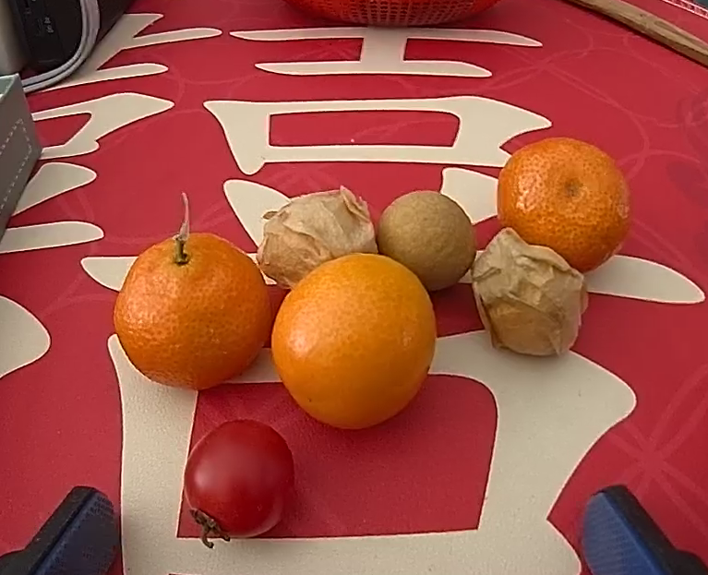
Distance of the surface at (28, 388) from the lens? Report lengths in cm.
12.9 cm
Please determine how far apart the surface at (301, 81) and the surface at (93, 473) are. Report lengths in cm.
17.1 cm
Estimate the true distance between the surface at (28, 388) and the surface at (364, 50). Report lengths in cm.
19.7 cm
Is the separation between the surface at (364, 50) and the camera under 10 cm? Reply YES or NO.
NO
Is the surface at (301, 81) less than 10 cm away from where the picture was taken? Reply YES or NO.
NO
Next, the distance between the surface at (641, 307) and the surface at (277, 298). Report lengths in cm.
10.1 cm
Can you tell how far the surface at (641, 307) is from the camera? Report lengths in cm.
14.8 cm
